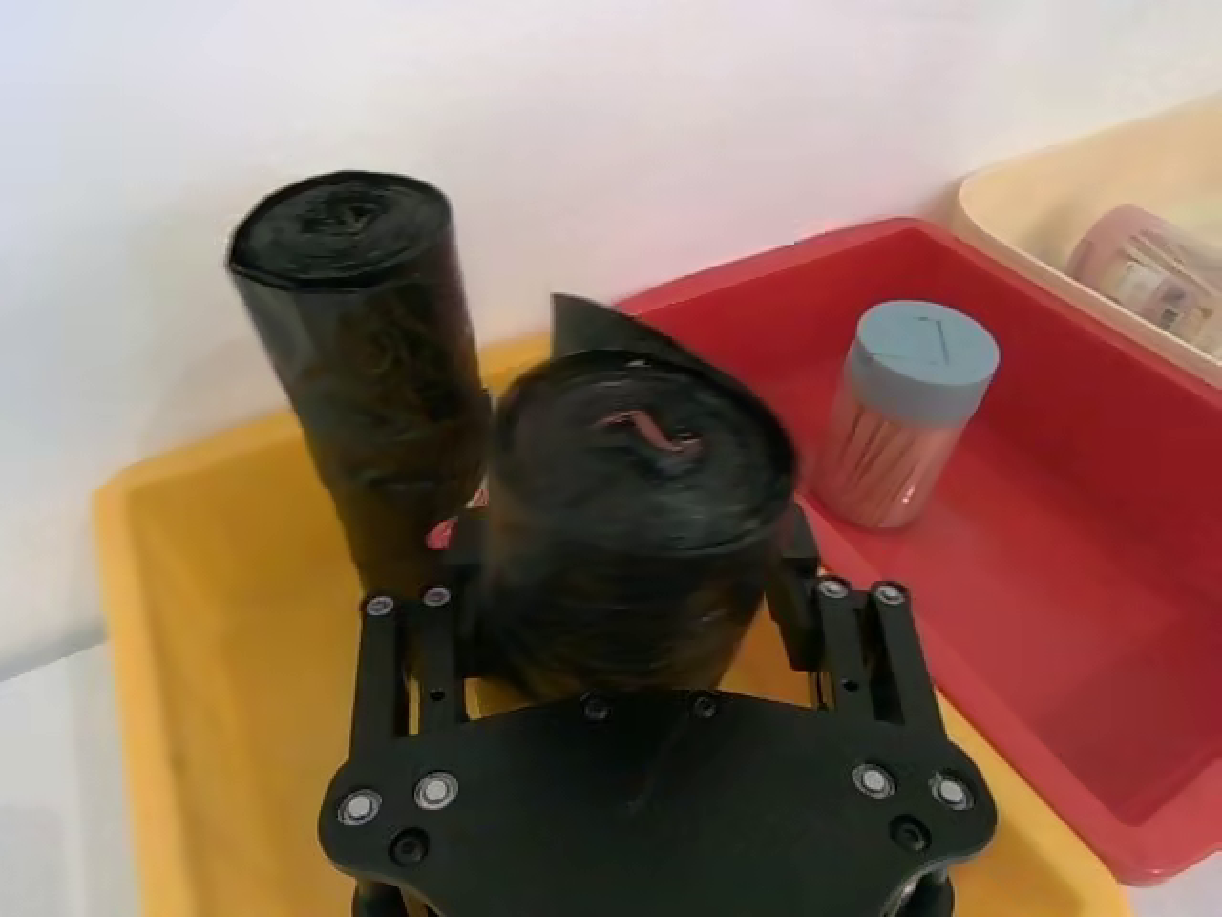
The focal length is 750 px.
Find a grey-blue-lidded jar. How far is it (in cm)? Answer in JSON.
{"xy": [923, 362], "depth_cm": 27.1}
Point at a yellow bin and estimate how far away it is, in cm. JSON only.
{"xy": [231, 583], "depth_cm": 27.3}
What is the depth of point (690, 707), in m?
0.116
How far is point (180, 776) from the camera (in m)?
0.176
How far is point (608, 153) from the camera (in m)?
0.267
